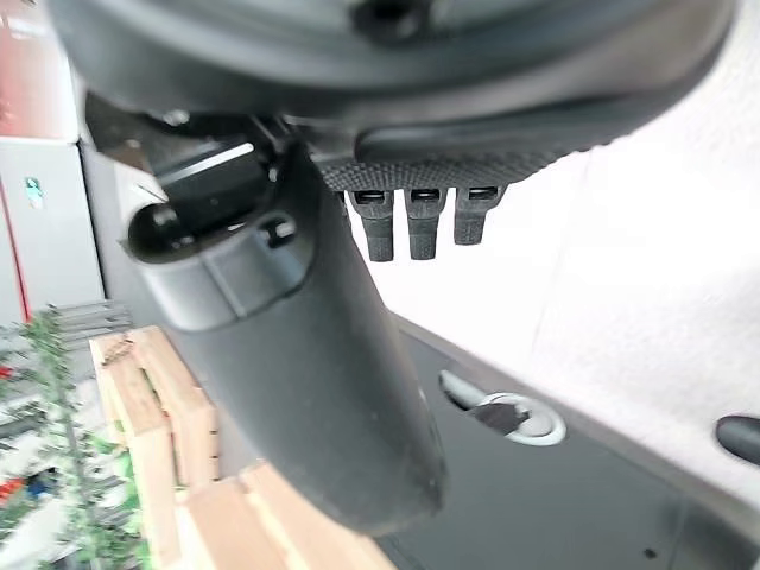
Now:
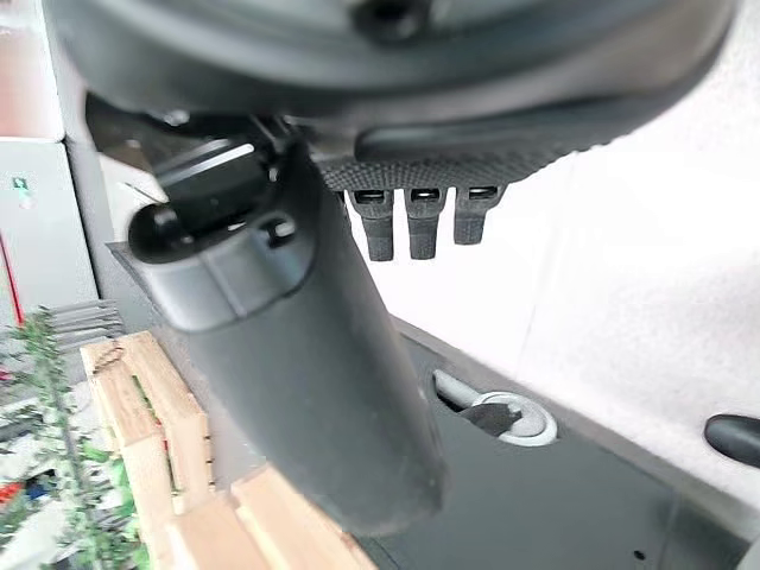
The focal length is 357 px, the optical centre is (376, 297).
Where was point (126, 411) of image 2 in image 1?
[134, 402]
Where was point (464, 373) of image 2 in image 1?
[471, 374]
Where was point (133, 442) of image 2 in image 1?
[140, 433]
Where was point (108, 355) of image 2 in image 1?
[117, 348]
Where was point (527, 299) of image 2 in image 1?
[537, 300]
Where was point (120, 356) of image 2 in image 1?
[129, 349]
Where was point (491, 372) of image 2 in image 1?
[498, 373]
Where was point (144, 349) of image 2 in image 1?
[153, 343]
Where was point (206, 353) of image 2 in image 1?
on the gripper
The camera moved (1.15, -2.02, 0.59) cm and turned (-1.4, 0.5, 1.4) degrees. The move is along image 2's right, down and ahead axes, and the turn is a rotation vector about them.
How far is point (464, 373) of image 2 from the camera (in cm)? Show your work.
Match in image 1: (471, 374)
Lens distortion: small
Without the rotation = (471, 374) rotated by (1.4, -0.5, -1.4) degrees = (469, 362)
Disparity in y = 362 - 373 = -11 px
Pixels from centre = 362 - 297 = 65 px
Depth = (focal length · move down - pixels from centre · move ahead) / disparity = (357 · (-2.02) - 65 · 0.59) / (-11) = (-721.14 - 38.35) / (-11) = -759.49 / (-11) = 69.0 cm
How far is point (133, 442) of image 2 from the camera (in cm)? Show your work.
Match in image 1: (140, 433)
Lens distortion: small
Without the rotation = (140, 433) rotated by (1.4, -0.5, -1.4) degrees = (141, 430)
Disparity in y = 430 - 442 = -12 px
Pixels from centre = 430 - 297 = 133 px
Depth = (focal length · move down - pixels from centre · move ahead) / disparity = (357 · (-2.02) - 133 · 0.59) / (-12) = (-721.14 - 78.47) / (-12) = -799.61 / (-12) = 66.6 cm
